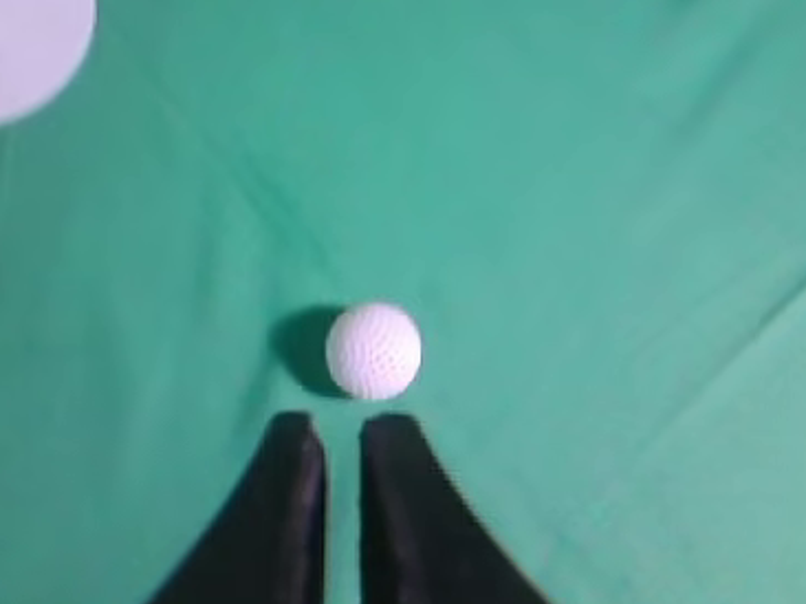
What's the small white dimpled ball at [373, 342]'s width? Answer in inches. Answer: Approx. 1.5 in.
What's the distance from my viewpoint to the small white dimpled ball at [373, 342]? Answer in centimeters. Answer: Approx. 43.9 cm.
